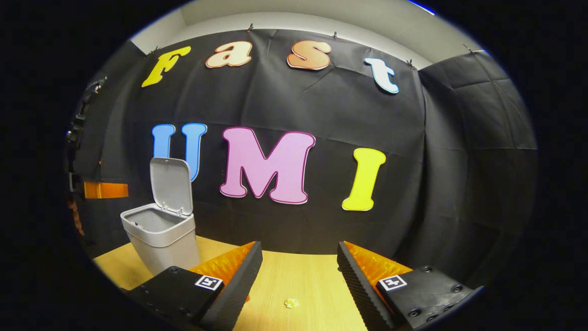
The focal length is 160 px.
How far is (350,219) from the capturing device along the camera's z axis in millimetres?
641

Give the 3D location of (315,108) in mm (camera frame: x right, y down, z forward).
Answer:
(85, -256, 596)

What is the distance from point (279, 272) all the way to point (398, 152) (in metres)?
0.788

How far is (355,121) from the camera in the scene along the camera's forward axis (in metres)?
0.606

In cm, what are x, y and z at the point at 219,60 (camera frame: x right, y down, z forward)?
(-36.3, -58.9, 56.0)

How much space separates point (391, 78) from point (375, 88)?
185mm

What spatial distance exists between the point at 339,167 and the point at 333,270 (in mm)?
507

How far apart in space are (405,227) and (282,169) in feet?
2.473

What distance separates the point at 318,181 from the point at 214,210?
1.561ft

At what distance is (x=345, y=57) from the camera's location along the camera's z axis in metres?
0.607

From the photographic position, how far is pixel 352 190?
0.623 metres

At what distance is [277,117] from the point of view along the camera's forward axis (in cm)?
58.8

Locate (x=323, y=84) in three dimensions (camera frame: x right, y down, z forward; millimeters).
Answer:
(123, -397, 597)

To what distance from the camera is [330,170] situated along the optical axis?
610 millimetres

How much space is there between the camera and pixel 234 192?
1.995 feet

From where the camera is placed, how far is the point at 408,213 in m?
0.656

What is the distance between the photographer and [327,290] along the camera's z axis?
0.403m

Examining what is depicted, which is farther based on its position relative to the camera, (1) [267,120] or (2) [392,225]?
(2) [392,225]

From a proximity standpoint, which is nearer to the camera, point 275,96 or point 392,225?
point 275,96

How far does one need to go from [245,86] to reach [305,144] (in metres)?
0.378
